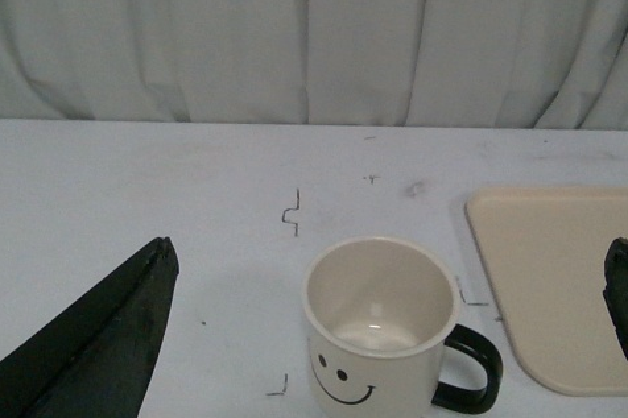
how far forward must the claw go to be level with the mug
Answer:
0.191 meters
Does reaching the mug mean moving the hand left or right?
Answer:
right
